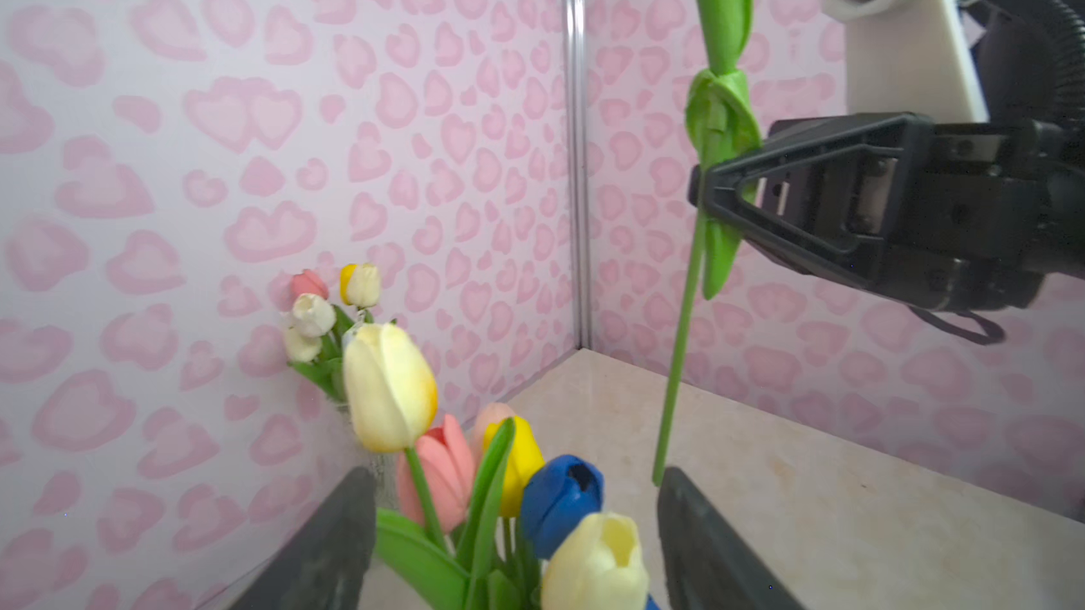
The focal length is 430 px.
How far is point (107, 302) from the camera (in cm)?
42.0
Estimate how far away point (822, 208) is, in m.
0.184
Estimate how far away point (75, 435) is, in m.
0.411
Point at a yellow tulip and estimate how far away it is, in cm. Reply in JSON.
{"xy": [388, 377], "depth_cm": 15.3}
